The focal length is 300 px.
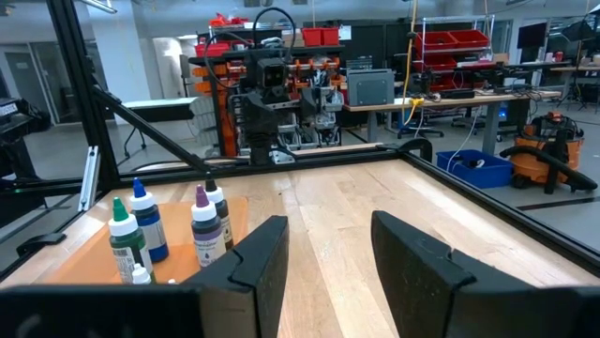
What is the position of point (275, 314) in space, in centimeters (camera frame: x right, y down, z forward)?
(-0.7, 3.8, 7.9)

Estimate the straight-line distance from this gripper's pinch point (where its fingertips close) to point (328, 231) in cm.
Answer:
36.4

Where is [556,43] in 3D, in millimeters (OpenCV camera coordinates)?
(3509, -1755, 4134)

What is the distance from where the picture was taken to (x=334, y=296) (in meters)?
0.33

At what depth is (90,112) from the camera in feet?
2.13

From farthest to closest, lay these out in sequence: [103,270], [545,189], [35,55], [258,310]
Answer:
[35,55] → [545,189] → [103,270] → [258,310]

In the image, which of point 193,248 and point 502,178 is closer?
point 193,248

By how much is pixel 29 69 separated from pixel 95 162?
4.77 m

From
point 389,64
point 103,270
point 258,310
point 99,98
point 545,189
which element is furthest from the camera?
point 389,64

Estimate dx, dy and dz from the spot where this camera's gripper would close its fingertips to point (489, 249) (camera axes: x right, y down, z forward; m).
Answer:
(0.236, 0.085, 0.285)

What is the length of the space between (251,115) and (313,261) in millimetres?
299

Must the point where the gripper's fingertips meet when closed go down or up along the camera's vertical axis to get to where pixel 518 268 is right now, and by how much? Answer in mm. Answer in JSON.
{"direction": "down", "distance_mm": 97}

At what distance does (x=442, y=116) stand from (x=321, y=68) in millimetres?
3085

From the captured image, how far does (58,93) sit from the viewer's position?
13.589 ft

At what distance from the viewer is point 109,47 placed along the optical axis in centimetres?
419.6

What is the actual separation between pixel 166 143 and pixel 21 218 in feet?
8.64

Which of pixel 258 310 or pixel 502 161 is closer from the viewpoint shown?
pixel 258 310

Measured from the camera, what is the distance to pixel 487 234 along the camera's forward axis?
429 mm

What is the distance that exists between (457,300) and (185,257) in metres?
0.42

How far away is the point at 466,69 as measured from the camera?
141.07 inches

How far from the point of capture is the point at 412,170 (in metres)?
0.70

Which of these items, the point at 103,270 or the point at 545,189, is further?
the point at 545,189

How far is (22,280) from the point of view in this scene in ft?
1.29

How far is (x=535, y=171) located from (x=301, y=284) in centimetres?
269.6

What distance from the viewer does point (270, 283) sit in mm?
71

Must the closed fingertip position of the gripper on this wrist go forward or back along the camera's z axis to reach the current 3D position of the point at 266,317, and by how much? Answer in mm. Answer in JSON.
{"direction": "back", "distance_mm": 40}

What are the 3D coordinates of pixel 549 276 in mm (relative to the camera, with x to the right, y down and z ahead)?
(279, 119, 337)
